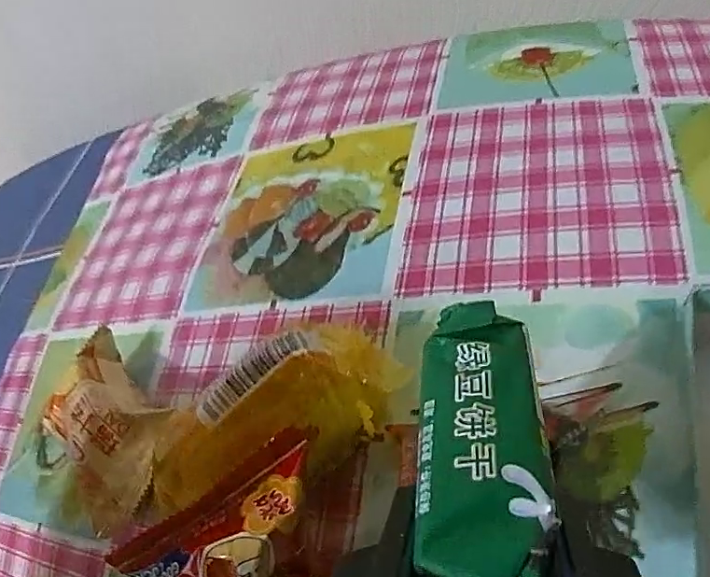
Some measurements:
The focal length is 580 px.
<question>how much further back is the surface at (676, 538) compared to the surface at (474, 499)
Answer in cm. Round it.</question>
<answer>roughly 6 cm</answer>
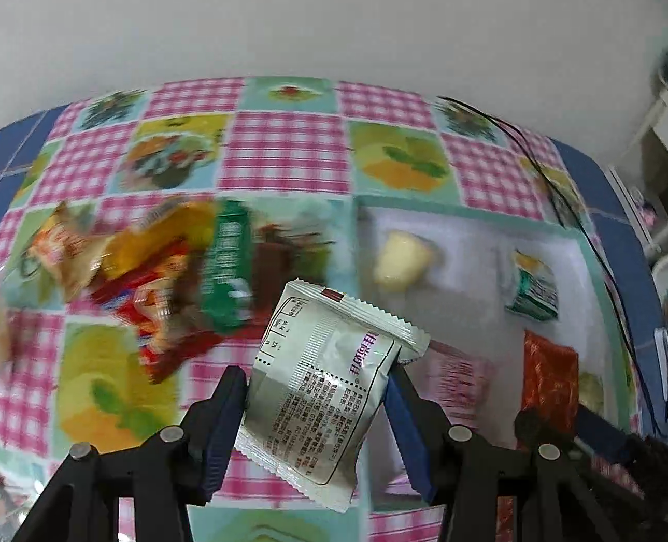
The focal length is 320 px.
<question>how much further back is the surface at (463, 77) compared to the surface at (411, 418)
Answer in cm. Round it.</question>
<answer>roughly 30 cm</answer>
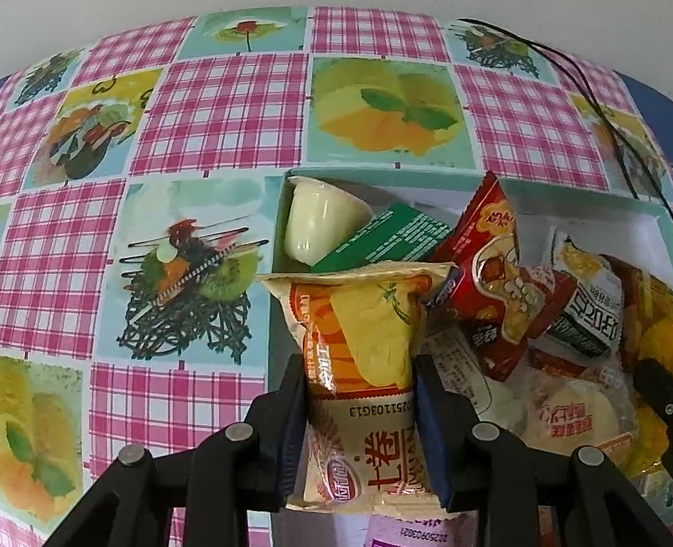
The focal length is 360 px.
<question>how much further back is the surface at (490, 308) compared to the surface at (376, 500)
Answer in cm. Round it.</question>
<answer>roughly 4 cm</answer>
